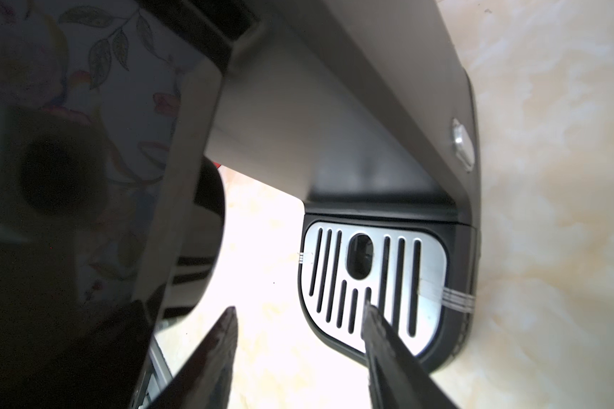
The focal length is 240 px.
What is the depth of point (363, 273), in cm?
16.3
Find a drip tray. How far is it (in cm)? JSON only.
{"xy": [362, 263], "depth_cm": 16.9}
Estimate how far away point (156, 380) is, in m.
0.35
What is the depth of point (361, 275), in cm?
16.2
